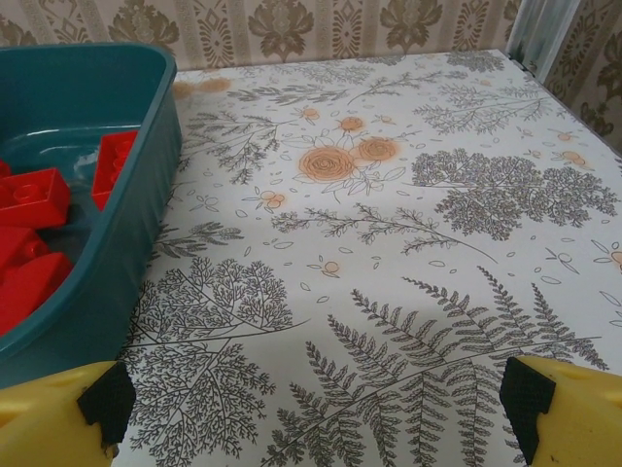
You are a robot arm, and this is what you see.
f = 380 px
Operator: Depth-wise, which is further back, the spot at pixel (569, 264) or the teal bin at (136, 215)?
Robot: spot at pixel (569, 264)
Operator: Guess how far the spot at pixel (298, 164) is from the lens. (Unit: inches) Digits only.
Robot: 11
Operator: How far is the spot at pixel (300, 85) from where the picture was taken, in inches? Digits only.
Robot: 14
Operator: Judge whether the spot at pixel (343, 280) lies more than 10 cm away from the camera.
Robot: Yes
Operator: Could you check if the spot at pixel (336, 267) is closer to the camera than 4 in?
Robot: No
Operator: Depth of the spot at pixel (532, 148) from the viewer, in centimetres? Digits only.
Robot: 28
